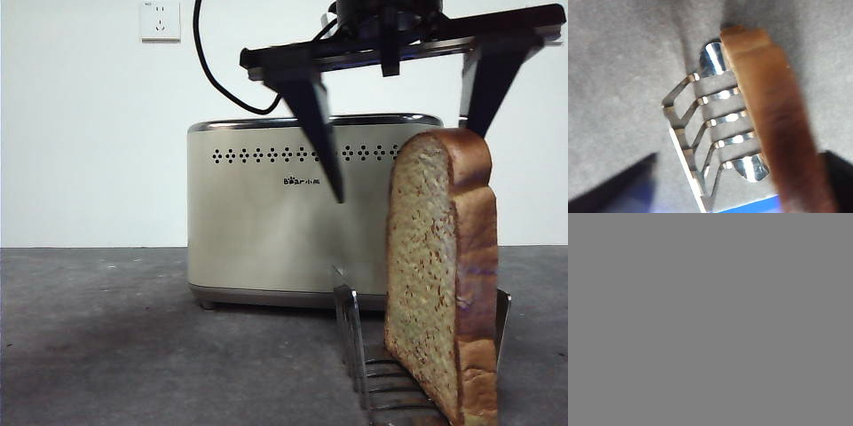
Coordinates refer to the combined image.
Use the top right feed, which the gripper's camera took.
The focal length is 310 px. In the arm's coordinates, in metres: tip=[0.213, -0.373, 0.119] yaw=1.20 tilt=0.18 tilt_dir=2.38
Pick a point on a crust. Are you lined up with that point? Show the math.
Crust: at (769, 105)
Spot straight below the gripper: (730, 107)
Error right in the image ≈ 0.007 m
Error up in the image ≈ 0.031 m
Image right, in the arm's axes = (cos(yaw), sin(yaw)) = (cos(1.20), sin(1.20)) = (0.362, 0.932)
Image up, in the arm's axes = (-sin(yaw), cos(yaw)) = (-0.932, 0.362)
Move = error right × image right + error up × image up = 0.007 × (0.362, 0.932) + 0.031 × (-0.932, 0.362) = (-0.026, 0.018) m
Target = tip + move = (0.213, -0.373) + (-0.026, 0.018) = (0.187, -0.355) m
Length of the move = √((-0.026)² + 0.018²) = 0.032 m
Lined up (within 0.02 m)? 0.032 ≥ 0.02, so no
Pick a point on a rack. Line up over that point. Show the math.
Rack: at (735, 139)
Spot straight below the gripper: (730, 107)
Error right in the image ≈ 0.004 m
Error up in the image ≈ -0.026 m
Image right, in the arm's axes = (cos(yaw), sin(yaw)) = (cos(1.20), sin(1.20)) = (0.362, 0.932)
Image up, in the arm's axes = (-sin(yaw), cos(yaw)) = (-0.932, 0.362)
Move = error right × image right + error up × image up = 0.004 × (0.362, 0.932) + (-0.026) × (-0.932, 0.362) = (0.026, -0.006) m
Target = tip + move = (0.213, -0.373) + (0.026, -0.006) = (0.239, -0.379) m
Length of the move = √(0.026² + (-0.006)²) = 0.027 m
Lined up already (within 0.02 m)? 0.027 ≥ 0.02, so no
